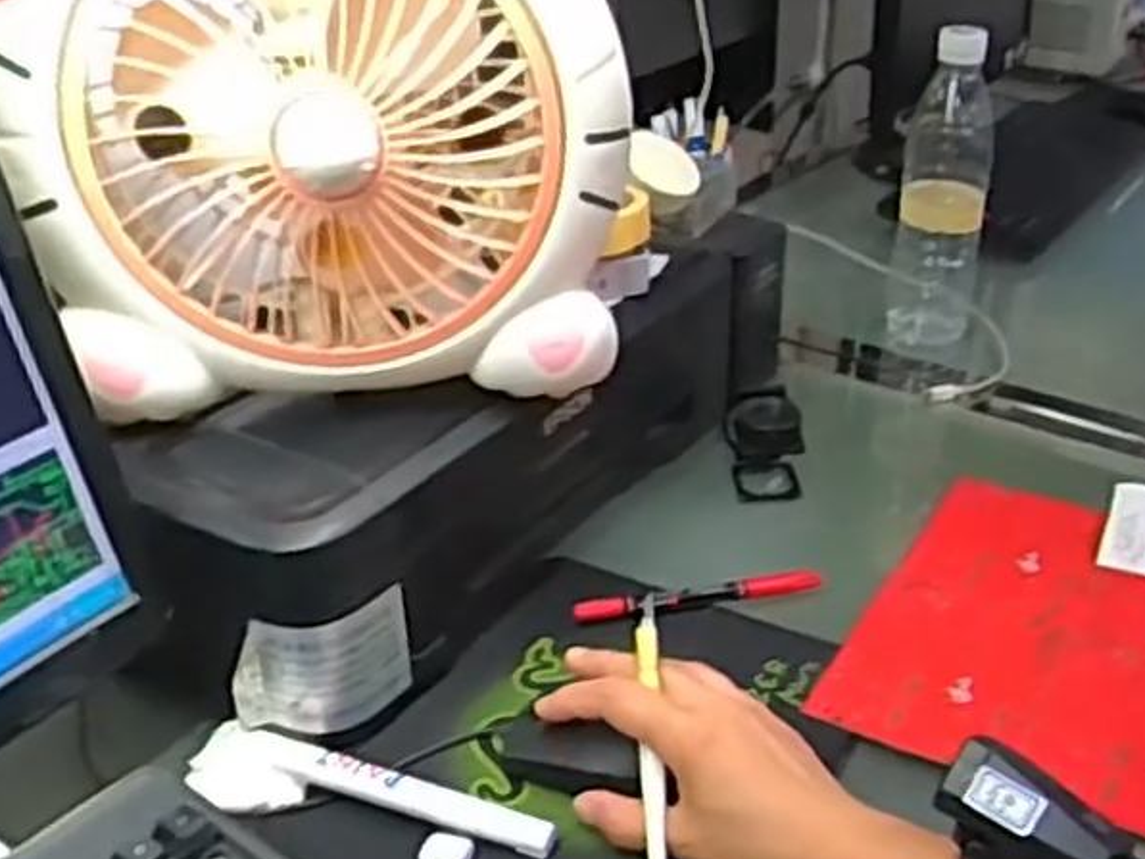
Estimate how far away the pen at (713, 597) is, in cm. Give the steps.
Edge pixels: (571, 615), (823, 580)
True size parallel to the image plane ≈ 14.0 cm
Size in the image = √((823 − 571)² + (615 − 580)²) = 254 px
Focal length ≈ 1280 px
Depth = focal length × true size ÷ size in the image = 1280 × 14.0 ÷ 254 = 70.6 cm
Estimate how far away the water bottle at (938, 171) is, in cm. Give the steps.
Edge pixels: (963, 25), (926, 355)
True size parallel to the image plane ≈ 25.7 cm
Size in the image = √((963 − 926)² + (355 − 25)²) = 332 px
Depth = focal length × true size ÷ size in the image = 1280 × 25.7 ÷ 332 = 99.1 cm
